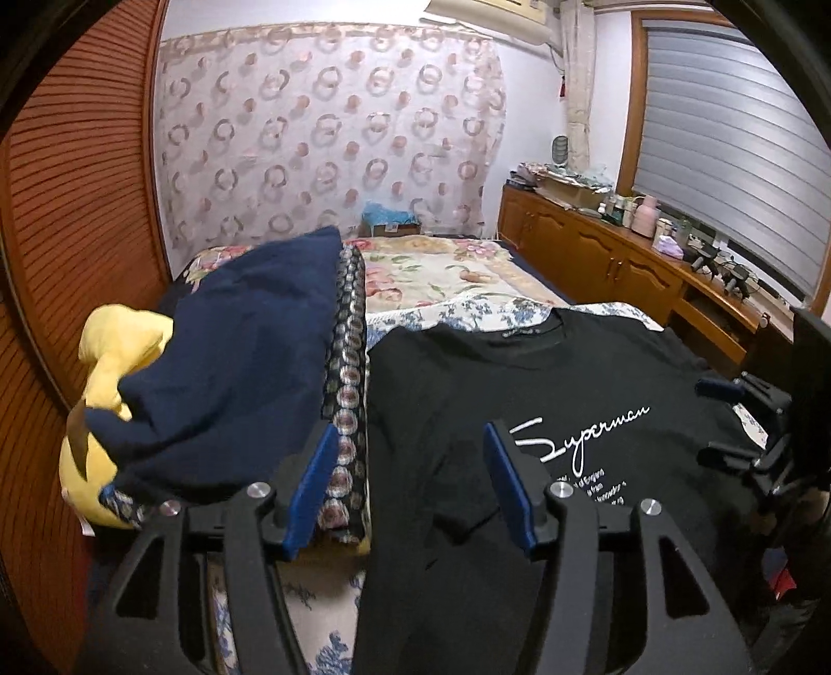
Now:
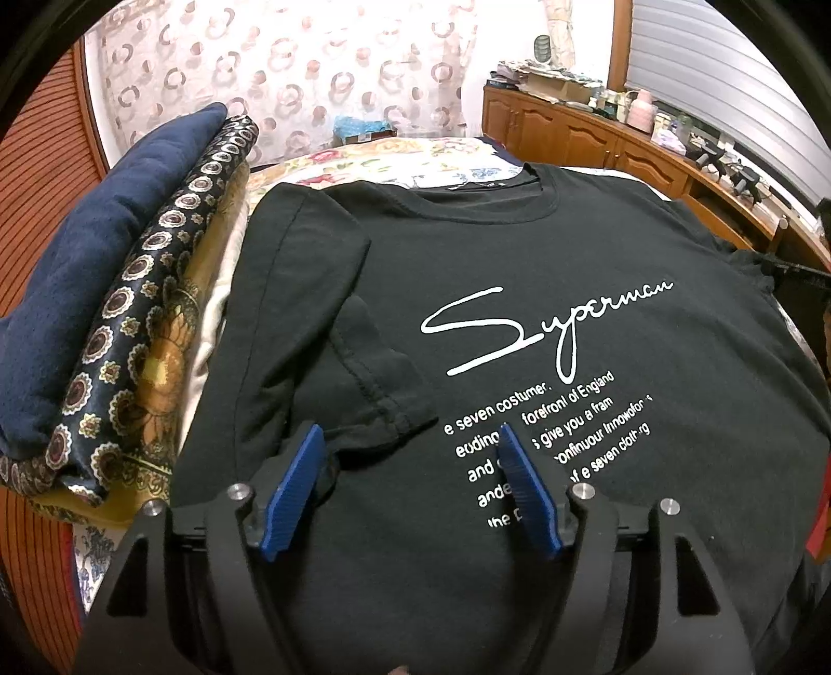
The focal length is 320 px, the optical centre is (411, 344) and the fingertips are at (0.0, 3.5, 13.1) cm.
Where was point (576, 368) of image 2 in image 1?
[583, 468]
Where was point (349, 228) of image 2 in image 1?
[444, 369]
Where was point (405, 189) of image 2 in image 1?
[475, 335]
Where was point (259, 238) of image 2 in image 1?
[395, 374]
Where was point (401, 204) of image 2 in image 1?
[475, 351]
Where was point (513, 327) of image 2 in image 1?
[547, 444]
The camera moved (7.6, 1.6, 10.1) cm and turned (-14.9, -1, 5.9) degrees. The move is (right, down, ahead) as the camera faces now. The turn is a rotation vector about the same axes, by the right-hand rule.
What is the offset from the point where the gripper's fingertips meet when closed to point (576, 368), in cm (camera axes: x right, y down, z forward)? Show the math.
Same point in image 1: (583, 468)
Lens distortion: too large to triangulate
Depth ≈ 14.0 cm
Right of the camera ≈ 8.0 cm
Down from the camera ≈ 1.1 cm
From the fingertips = (right, down, depth) − fingertips = (8.0, 1.1, 14.0) − (0.0, 3.5, 13.1) = (8.0, -2.4, 0.9) cm
If I closed now, would that point be between the fingertips? no
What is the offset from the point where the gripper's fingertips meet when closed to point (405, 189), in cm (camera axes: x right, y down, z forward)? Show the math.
Same point in image 1: (475, 335)
Lens distortion: small
Corrected for the turn = (475, 335) rotated by (14.9, 1, -5.9) degrees = (478, 242)
Shift in x = 478 − 405 = 73 px
Pixels from centre = 478 − 411 = 67 px
Depth = (focal length × move right − pixels from centre × move ahead) / shift = (320 × 7.6 − 67 × 10.1) / 73 = (2432 − 676.7) / 73 = 1755.3 / 73 = 24.0 cm
Right of the camera ≈ -0.5 cm
Down from the camera ≈ -12.8 cm
From the fingertips = (right, down, depth) − fingertips = (-0.5, -12.8, 24.0) − (0.0, 3.5, 13.1) = (-0.5, -16.3, 10.9) cm
If I closed now, would that point be between the fingertips? no
